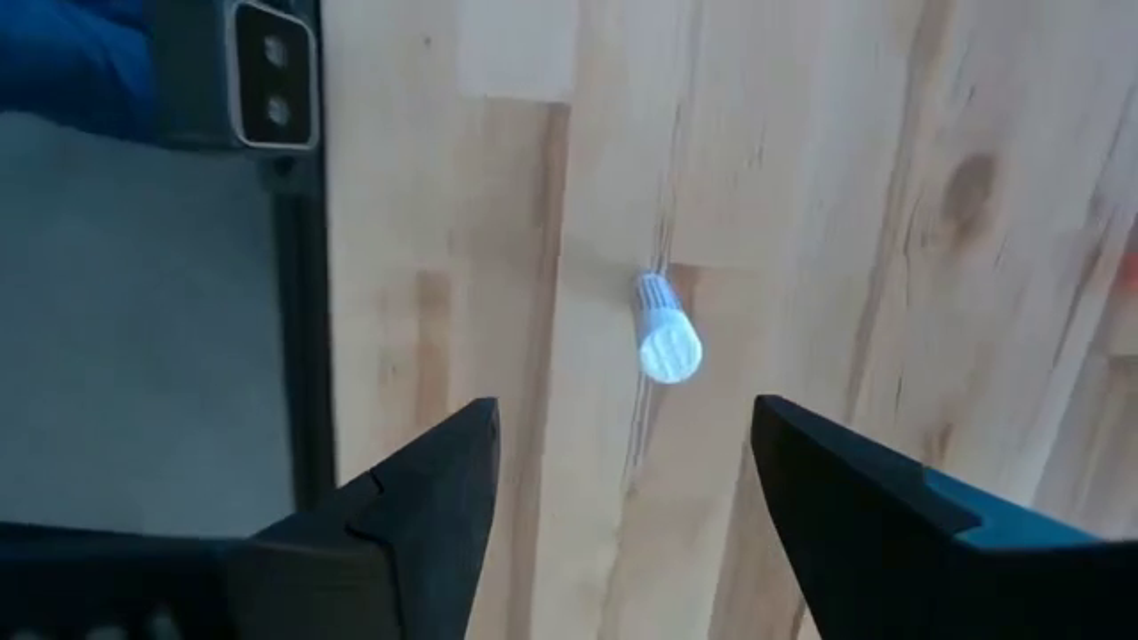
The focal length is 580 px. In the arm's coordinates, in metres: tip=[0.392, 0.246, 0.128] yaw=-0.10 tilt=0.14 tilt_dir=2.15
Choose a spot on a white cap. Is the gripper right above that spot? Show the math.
White cap: pixel (669, 347)
Going straight down, the gripper lands at: (635, 326)
Error right in the picture ≈ 0.010 m
Error up in the picture ≈ -0.003 m
Picture right, in the arm's axes = (cos(yaw), sin(yaw)) = (cos(-0.10), sin(-0.10)) = (0.995, -0.100)
Picture up, in the arm's axes = (-sin(yaw), cos(yaw)) = (0.100, 0.995)
Move = error right × picture right + error up × picture up = 0.010 × (0.995, -0.100) + (-0.003) × (0.100, 0.995) = (0.010, -0.004) m
New position = tip + move = (0.392, 0.246) + (0.010, -0.004) = (0.402, 0.242) m
Distance to move = √(0.010² + (-0.004)²) = 0.011 m
Lined up (within 0.02 m)? 0.011 < 0.02, so yes
